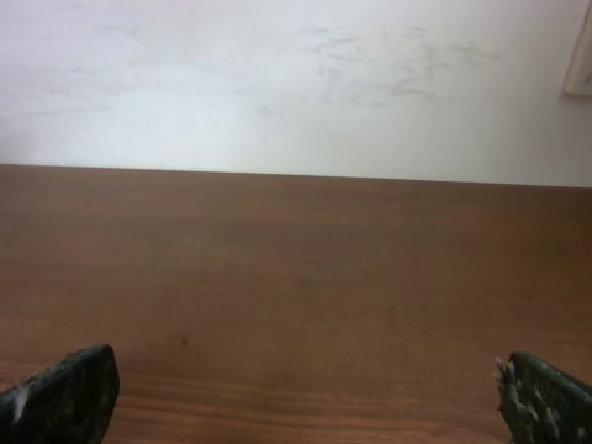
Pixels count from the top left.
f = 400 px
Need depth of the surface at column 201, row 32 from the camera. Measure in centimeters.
54.0 cm

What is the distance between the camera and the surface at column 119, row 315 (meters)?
0.354 m

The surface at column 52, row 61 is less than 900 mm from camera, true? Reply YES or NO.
YES

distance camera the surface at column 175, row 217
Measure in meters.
0.505 m

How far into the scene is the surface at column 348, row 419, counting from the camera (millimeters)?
266 mm

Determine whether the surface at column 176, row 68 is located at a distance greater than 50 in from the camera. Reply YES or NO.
NO

